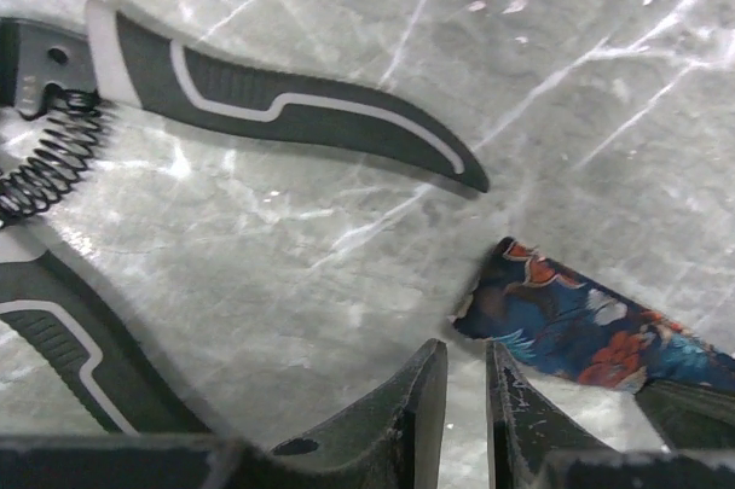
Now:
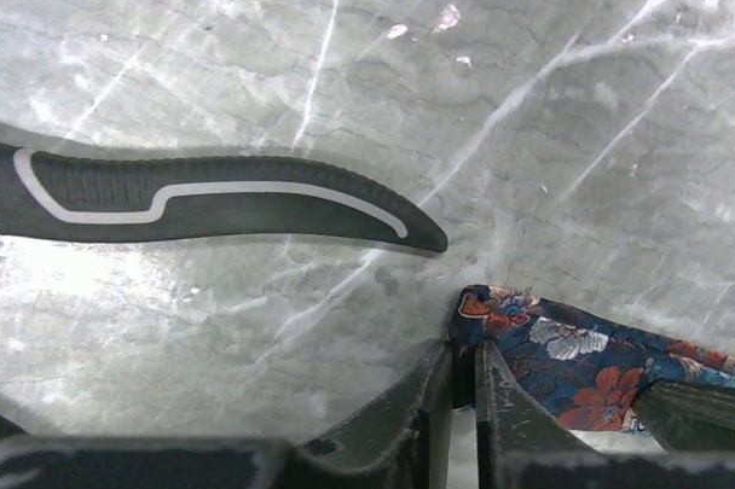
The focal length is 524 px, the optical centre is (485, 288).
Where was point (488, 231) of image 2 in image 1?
[517, 185]
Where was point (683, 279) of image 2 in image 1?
[655, 253]
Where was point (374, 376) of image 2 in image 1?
[405, 296]
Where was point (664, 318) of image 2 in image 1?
[638, 284]
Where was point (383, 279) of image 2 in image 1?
[429, 211]
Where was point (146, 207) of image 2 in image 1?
[266, 108]
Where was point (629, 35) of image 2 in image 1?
[644, 46]
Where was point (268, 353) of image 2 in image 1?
[324, 260]
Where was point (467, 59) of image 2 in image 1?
[524, 40]
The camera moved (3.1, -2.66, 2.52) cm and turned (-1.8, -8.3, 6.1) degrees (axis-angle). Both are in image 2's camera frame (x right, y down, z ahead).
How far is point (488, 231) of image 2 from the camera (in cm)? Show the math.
Same point in image 1: (517, 185)
Lens distortion: small
With the camera's turn undone = (517, 185) rotated by (1.8, 8.3, -6.1) degrees = (582, 159)
Parallax in x = 582 - 488 = 94 px
Pixels from centre = 582 - 485 = 97 px
Depth = (focal length * move right - pixels from centre * move ahead) / parallax = (524 * 3.1 - 97 * 2.52) / 94 = (1624.4 - 244.44) / 94 = 1379.96 / 94 = 14.7 cm
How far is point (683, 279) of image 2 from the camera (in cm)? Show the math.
Same point in image 1: (655, 253)
Lens distortion: small
With the camera's turn undone = (655, 253) rotated by (1.8, 8.3, -6.1) degrees = (738, 211)
Parallax in y = 211 - 279 = -68 px
Pixels from centre = 211 - 288 = -77 px
Depth = (focal length * move down - pixels from centre * move ahead) / parallax = (524 * (-2.66) - (-77) * 2.52) / (-68) = (-1393.84 - (-194.04)) / (-68) = -1199.8 / (-68) = 17.6 cm
